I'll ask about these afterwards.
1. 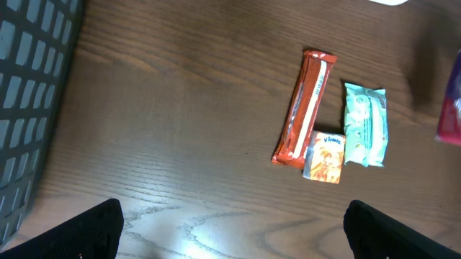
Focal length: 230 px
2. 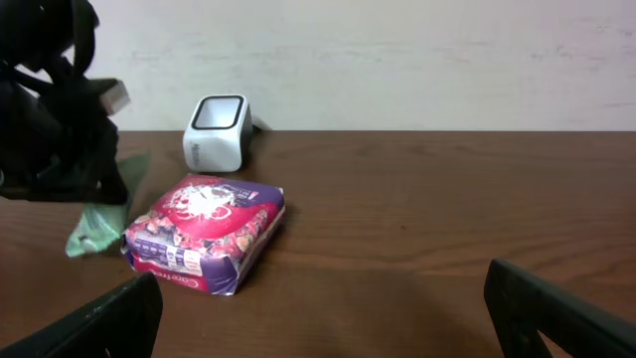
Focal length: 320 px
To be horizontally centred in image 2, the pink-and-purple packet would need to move right.
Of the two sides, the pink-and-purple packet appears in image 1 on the right.
